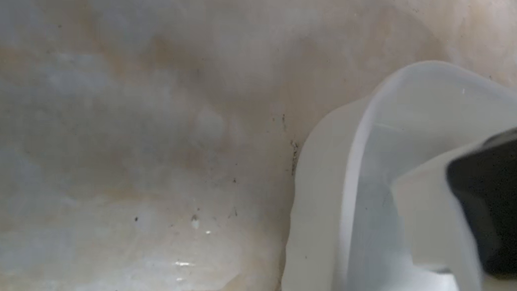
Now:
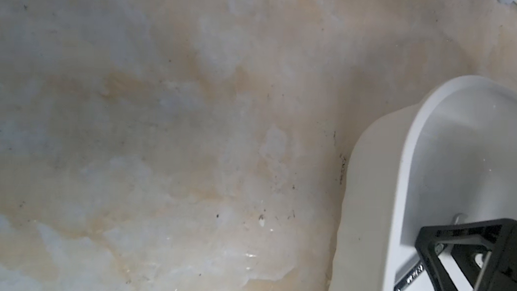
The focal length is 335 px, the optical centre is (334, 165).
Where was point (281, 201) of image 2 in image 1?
[219, 197]
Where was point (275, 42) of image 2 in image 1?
[204, 6]
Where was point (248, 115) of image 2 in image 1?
[172, 96]
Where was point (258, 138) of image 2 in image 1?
[186, 123]
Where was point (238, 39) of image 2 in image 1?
[154, 0]
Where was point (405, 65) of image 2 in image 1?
[365, 37]
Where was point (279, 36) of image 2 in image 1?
out of view
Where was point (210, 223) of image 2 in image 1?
[126, 229]
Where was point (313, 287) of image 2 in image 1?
out of view
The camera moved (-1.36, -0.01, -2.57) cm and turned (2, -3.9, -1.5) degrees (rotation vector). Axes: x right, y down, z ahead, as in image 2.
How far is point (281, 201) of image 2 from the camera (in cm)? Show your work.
In image 1: (219, 197)
Lens distortion: small
Corrected for the turn = (219, 197) rotated by (-2, 3.9, 1.5) degrees = (243, 205)
Shift in x = 243 - 281 = -38 px
Pixels from centre = 243 - 334 = -91 px
Depth = (focal length * move right - pixels from centre * move ahead) / shift = (335 * (-1.36) - (-91) * (-2.57)) / (-38) = (-455.6 - 233.87) / (-38) = -689.47 / (-38) = 18.1 cm
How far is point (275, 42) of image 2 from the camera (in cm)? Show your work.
In image 1: (204, 6)
Lens distortion: small, but non-square pixels can throw off triangulation
Estimated depth ~ 17.8 cm
